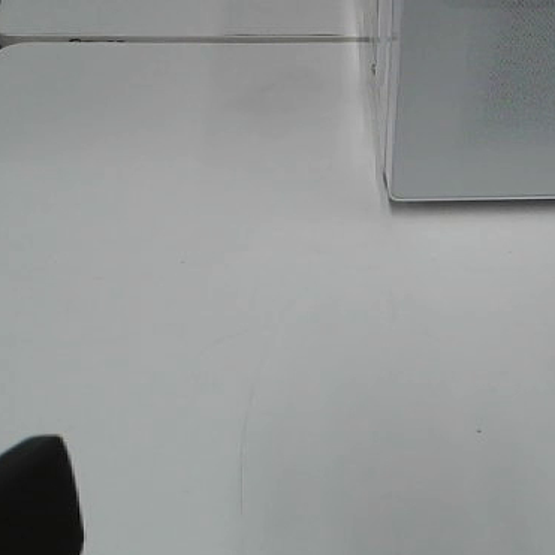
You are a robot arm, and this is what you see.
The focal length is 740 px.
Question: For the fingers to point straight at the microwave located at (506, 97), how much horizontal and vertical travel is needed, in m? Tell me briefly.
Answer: Roughly 0.091 m to the right and 0.042 m up.

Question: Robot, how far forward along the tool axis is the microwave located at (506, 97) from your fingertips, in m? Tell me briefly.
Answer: 0.366 m.

